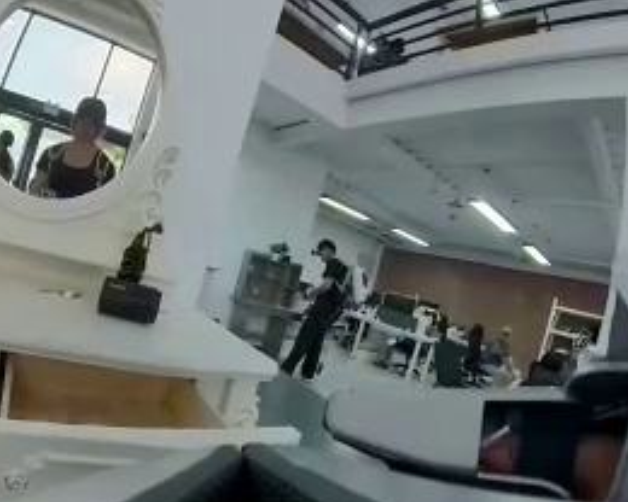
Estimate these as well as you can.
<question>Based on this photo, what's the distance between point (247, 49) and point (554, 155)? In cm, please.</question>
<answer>330.9 cm</answer>
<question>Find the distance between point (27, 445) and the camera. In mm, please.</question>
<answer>247 mm</answer>
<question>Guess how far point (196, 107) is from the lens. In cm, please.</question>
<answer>91.0 cm</answer>
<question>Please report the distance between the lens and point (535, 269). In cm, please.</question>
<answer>617.9 cm</answer>
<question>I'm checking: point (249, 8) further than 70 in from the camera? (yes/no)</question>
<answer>No</answer>
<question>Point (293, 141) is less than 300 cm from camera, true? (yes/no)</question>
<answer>No</answer>
